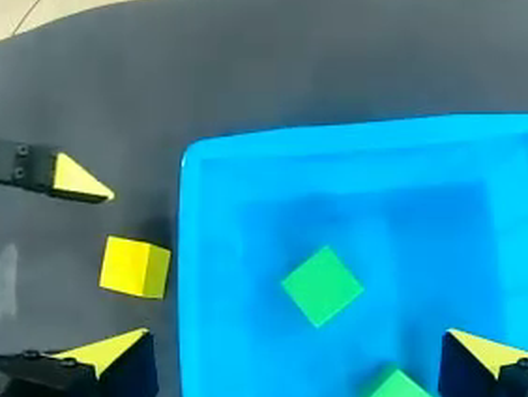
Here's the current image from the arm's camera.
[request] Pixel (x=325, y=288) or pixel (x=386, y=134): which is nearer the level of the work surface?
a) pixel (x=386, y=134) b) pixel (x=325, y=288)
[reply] b
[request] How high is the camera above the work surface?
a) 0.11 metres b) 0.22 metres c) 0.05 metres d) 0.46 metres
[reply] b
